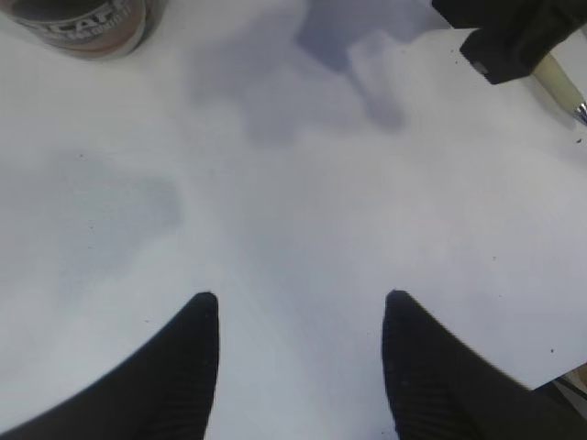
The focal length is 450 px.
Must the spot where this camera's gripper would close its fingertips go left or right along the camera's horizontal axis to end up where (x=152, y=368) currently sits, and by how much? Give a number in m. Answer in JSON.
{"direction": "left", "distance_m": 0.027}

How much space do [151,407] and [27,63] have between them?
20.7cm

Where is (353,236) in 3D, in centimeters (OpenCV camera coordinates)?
(3.3, 1.8, 24.9)

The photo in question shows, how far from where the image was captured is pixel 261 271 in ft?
0.80

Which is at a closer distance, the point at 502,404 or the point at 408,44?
the point at 502,404

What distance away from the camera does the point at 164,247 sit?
0.23 metres

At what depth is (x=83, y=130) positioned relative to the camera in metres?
0.22

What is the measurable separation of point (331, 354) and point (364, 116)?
0.13 m

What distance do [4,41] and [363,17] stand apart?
17.7 centimetres

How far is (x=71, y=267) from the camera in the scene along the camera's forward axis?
8.97 inches

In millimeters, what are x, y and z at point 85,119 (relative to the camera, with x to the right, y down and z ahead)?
(-102, -42, 223)

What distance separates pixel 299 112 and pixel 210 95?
47mm

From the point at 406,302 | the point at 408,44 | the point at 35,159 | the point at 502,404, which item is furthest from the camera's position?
the point at 408,44

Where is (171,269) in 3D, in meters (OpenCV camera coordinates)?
(-0.064, 0.033, 0.236)

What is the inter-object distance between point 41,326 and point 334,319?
5.92 inches

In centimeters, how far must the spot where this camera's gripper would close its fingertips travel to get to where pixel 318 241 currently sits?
12.7

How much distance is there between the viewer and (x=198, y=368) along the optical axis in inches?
3.87

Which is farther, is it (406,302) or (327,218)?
(327,218)

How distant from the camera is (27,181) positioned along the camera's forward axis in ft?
0.73

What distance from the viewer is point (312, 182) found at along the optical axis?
24.3 centimetres

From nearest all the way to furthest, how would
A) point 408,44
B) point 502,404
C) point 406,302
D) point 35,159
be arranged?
point 502,404 < point 406,302 < point 35,159 < point 408,44

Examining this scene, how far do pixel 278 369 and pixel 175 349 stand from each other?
0.17m

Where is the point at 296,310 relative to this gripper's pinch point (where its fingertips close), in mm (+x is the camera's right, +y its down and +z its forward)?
(0, 26, 127)

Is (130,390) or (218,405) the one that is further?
(218,405)

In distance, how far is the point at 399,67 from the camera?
9.62 inches

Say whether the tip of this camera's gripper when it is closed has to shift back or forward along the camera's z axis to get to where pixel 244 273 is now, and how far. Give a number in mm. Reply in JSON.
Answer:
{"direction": "forward", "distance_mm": 121}

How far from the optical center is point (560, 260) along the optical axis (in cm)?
27.1
